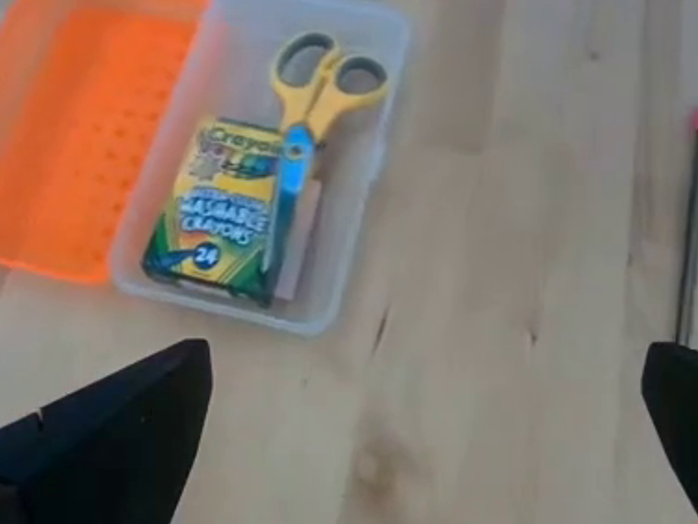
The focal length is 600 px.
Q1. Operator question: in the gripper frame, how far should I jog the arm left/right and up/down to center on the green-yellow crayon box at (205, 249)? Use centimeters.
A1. It's 10.1cm to the left and 4.5cm down.

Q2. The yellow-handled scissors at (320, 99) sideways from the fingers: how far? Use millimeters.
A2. I'd say 42mm to the left.

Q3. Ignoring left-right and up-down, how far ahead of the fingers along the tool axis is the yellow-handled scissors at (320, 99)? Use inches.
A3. The yellow-handled scissors at (320, 99): 11.4in.

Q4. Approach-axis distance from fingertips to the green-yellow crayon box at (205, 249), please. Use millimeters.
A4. It's 218mm.

